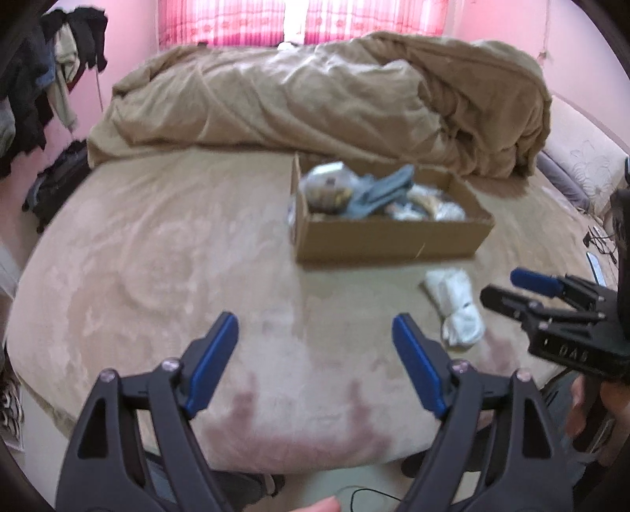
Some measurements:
Can you tell me whether the surface at (375, 319) or the surface at (373, 86) is closer to the camera? Return JSON.
Answer:
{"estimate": "surface at (375, 319)"}
What is the distance between the surface at (375, 319) and the box at (386, 236), measured point to point, in cm? Roughly is fine. Return JSON.
Answer:
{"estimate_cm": 8}
Camera distance of the box at (386, 236), in cm? Roughly is fine. Return JSON.
Answer:
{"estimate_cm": 24}
Depth-wise, which is further back, the surface at (154, 294) or the surface at (167, 91)? Return JSON.
Answer:
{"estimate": "surface at (167, 91)"}
depth from camera for the surface at (176, 209)
In cm, please. Roughly is fine. Return JSON.
Answer:
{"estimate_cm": 31}
